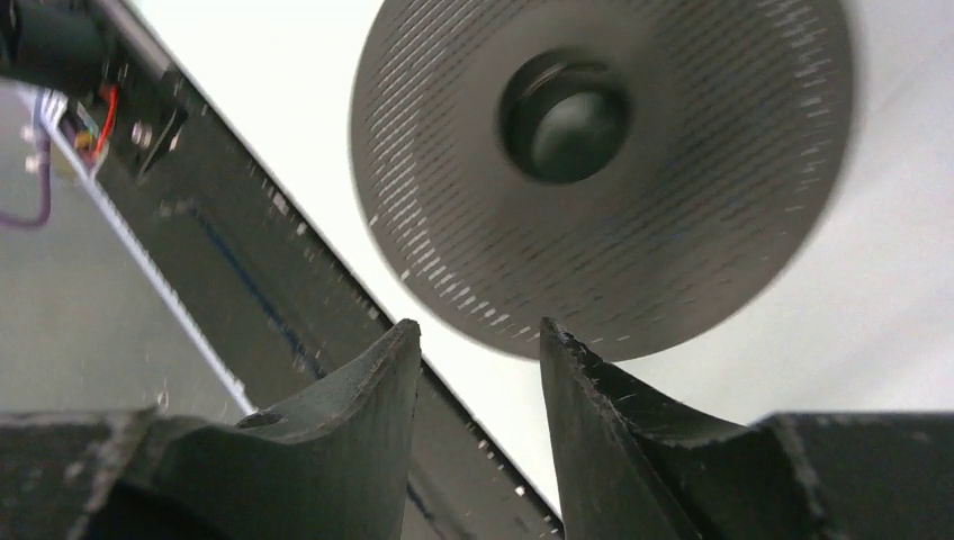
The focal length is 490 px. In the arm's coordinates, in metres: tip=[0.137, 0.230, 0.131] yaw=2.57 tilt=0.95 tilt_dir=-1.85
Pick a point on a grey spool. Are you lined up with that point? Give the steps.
Grey spool: at (633, 252)
Going straight down, the gripper lands at: (563, 305)
Gap right in the picture ≈ 0.041 m
Gap up in the picture ≈ 0.024 m
Picture right, in the arm's axes = (cos(yaw), sin(yaw)) = (cos(2.57), sin(2.57)) = (-0.841, 0.541)
Picture up, in the arm's axes = (-sin(yaw), cos(yaw)) = (-0.541, -0.841)
Move = gap right * picture right + gap up * picture up = 0.041 * (-0.841, 0.541) + 0.024 * (-0.541, -0.841) = (-0.047, 0.002) m
New position = tip + move = (0.137, 0.230) + (-0.047, 0.002) = (0.090, 0.232) m
Distance to move = sqrt((-0.047)^2 + 0.002^2) = 0.047 m
Lined up (within 0.02 m)? 0.047 >= 0.02, so no
